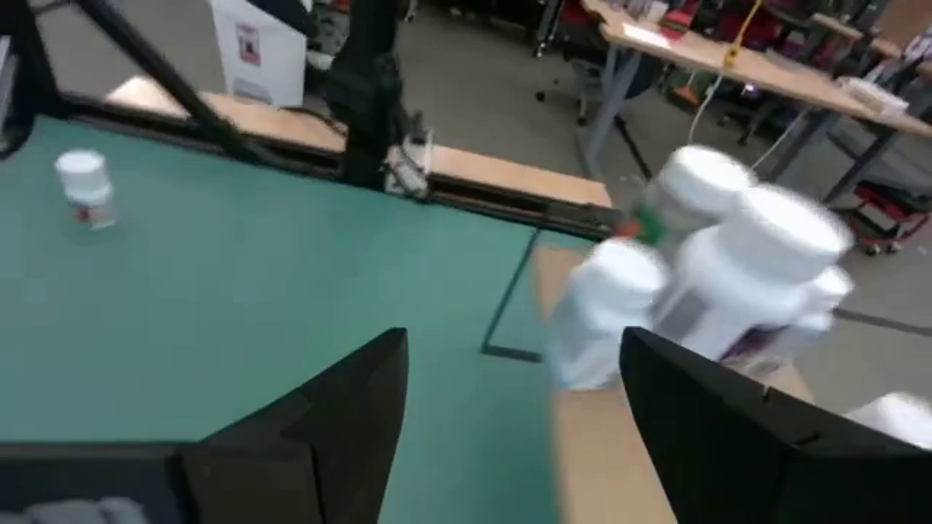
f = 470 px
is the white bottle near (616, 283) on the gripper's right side Yes.
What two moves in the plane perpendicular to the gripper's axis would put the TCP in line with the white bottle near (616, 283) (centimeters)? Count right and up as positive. (6.3, -3.5)
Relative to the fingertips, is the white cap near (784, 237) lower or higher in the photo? Higher.
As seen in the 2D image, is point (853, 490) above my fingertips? No.
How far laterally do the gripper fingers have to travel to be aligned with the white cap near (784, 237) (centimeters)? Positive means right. 13.0
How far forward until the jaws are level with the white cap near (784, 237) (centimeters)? 10.4
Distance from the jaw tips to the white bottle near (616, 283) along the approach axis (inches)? 4.7
